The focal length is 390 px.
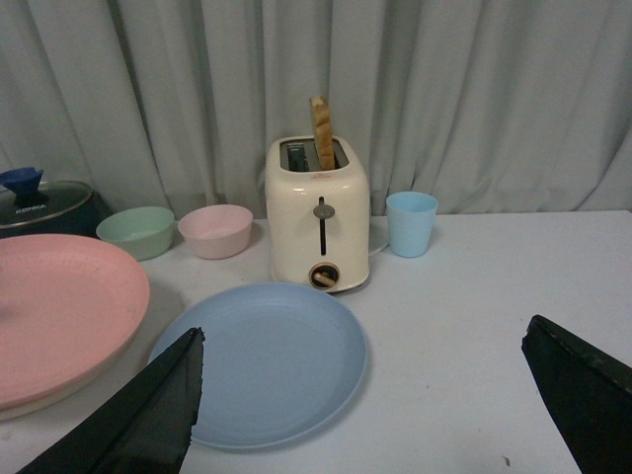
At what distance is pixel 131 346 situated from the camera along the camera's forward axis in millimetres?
454

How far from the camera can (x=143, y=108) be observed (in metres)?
0.607

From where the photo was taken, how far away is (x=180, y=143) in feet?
2.077

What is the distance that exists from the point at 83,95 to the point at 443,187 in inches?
23.15

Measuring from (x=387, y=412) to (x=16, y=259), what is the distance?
50.0 cm

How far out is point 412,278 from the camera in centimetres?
56.2

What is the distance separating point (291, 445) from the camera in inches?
13.63

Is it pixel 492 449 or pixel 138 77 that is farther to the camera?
pixel 138 77

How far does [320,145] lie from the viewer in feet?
1.680

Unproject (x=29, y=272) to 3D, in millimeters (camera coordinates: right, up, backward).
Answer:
(-380, -40, -515)

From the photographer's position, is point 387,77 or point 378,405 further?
point 387,77

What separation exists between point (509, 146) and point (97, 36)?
24.92 inches

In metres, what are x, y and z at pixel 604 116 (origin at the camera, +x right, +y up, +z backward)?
(0.457, 0.199, -0.617)

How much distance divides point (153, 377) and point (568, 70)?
2.292 feet

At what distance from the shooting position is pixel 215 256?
0.613m

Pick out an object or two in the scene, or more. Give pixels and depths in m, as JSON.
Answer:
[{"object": "toaster", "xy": [319, 213], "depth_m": 0.447}, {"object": "white table", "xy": [475, 295], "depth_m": 0.527}, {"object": "bread slice", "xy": [323, 131], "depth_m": 0.507}, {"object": "pink plate", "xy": [59, 310], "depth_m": 0.499}, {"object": "blue plate", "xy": [262, 360], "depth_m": 0.429}]

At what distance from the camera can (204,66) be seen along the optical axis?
568 mm

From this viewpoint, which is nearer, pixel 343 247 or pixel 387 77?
pixel 343 247
